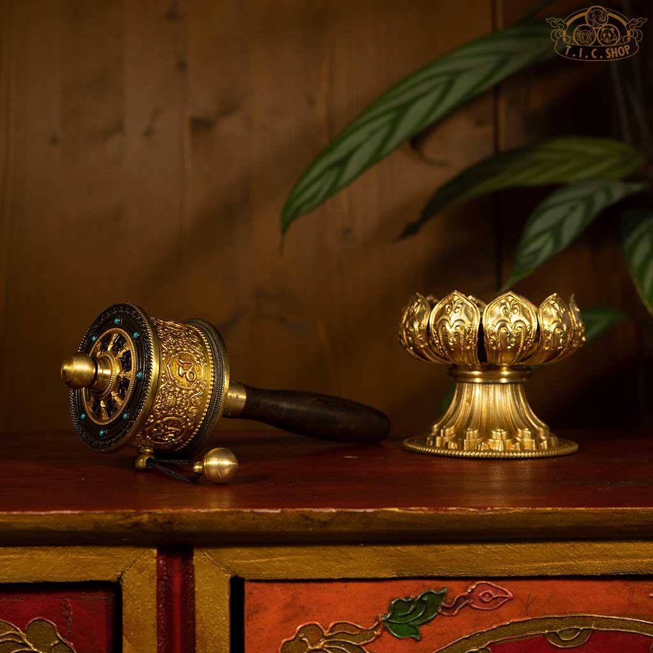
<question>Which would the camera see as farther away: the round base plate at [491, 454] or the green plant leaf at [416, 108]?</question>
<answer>The green plant leaf</answer>
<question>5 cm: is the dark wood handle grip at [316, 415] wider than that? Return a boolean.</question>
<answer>False</answer>
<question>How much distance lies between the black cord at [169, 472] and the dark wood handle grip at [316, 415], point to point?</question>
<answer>8.5 cm</answer>
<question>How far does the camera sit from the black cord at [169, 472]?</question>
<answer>55.6 cm</answer>
